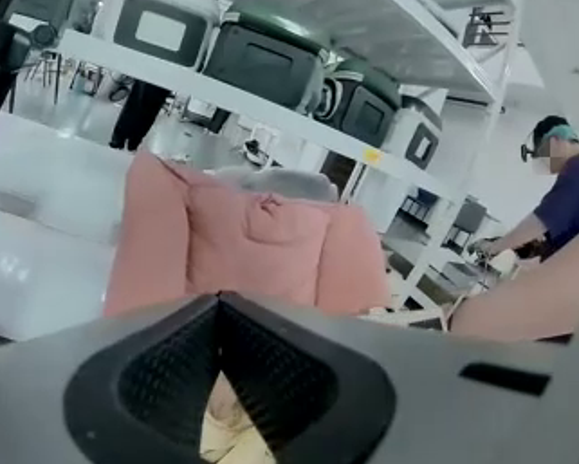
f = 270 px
Q1. what depth is the armchair seen at 244,248 at
Report lengths in centimeters. Answer in JSON.
A1. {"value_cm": 52.5}

Q2. How much distance lies between the surface at 453,150 and the armchair seen at 244,248, point to point (centimeters)? Answer in JSON.
A2. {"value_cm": 476.8}

Q3. Which is more close to camera, the surface at 395,147 or the surface at 453,150? Answer in JSON.
A3. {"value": "surface at 395,147"}

Q4. Depth to the surface at 87,141, please. Report lengths in centimeters. Answer in JSON.
A4. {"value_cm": 80.2}

Q5. Say whether the surface at 229,235 is located less than 20 centimeters from the camera that shot this. Answer in JSON.
A5. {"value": false}

